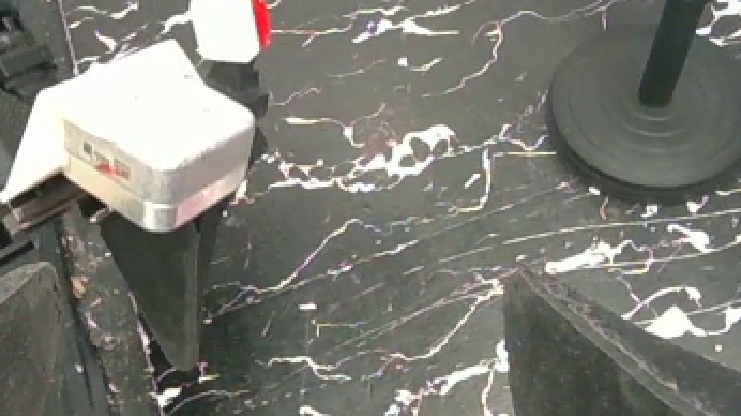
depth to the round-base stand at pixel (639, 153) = 437 mm
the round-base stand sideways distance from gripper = right 186 mm
